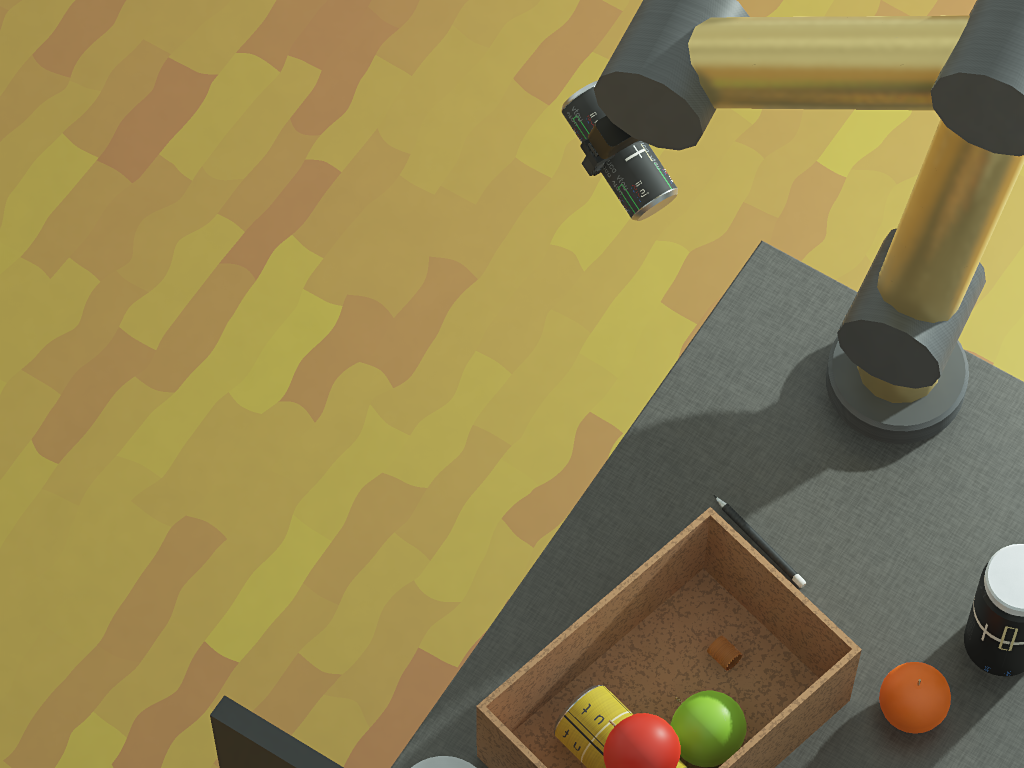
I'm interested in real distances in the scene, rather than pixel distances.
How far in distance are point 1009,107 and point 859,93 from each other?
15.0 centimetres

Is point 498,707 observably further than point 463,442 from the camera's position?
No

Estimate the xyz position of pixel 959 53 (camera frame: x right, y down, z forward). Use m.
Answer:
(0.374, -0.276, 2.864)

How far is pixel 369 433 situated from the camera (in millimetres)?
4206

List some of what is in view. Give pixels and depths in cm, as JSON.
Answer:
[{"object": "pen", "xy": [761, 543], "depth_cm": 334.3}]

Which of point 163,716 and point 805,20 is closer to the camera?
point 805,20

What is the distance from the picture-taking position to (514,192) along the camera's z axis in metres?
4.372

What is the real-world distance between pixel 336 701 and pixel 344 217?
2.184ft

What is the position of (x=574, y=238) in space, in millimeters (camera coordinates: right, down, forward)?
(79, -184, 4340)

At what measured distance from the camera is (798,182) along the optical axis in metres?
4.381

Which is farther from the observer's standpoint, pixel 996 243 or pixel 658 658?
pixel 996 243

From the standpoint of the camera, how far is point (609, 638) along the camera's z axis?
10.731 feet

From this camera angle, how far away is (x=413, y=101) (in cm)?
443.7

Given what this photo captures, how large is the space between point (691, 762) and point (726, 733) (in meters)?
0.048

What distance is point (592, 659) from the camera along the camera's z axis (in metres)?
3.278

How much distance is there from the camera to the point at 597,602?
332.1cm

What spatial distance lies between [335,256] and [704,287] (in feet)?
1.531

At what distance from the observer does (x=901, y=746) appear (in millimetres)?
3251
